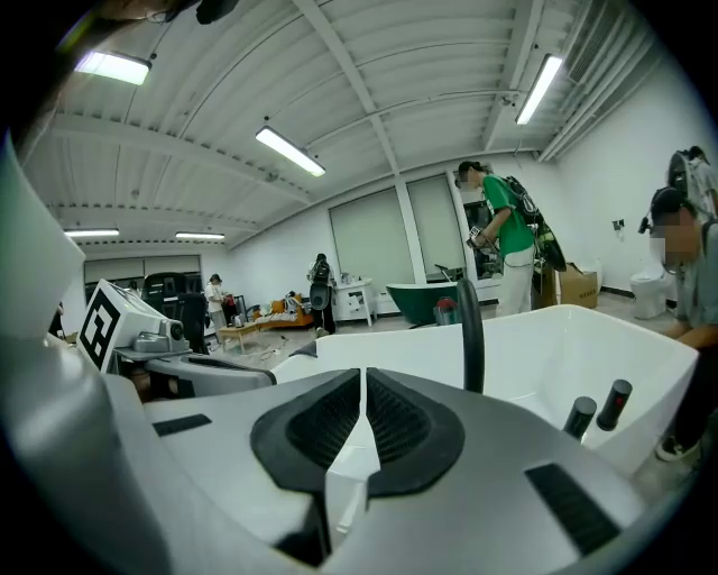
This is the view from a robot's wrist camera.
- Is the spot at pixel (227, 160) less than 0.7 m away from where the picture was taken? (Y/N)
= N
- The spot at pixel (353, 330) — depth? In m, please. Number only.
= 2.89
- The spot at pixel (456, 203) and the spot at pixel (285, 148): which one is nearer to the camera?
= spot at pixel (285, 148)
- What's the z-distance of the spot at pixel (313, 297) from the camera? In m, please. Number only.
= 2.75
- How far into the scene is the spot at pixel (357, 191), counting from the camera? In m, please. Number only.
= 3.32
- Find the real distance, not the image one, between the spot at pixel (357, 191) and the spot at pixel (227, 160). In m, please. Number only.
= 2.45
